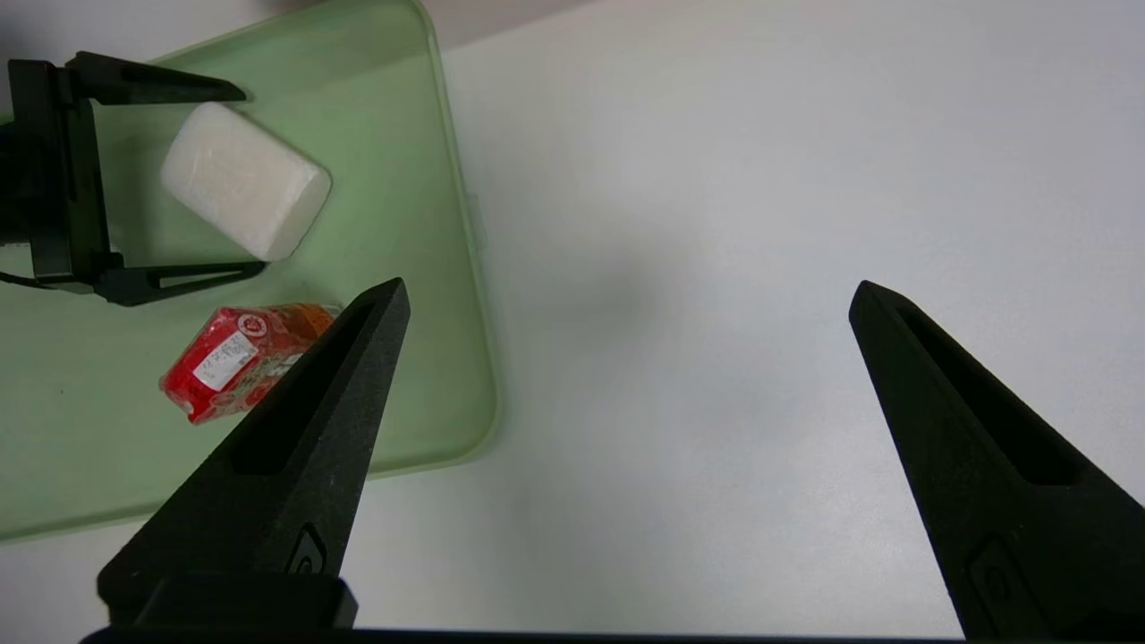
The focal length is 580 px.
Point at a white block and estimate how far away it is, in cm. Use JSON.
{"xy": [248, 184], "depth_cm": 31.5}
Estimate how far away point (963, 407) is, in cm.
8.0
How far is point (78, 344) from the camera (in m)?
0.364
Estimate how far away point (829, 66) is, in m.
0.289
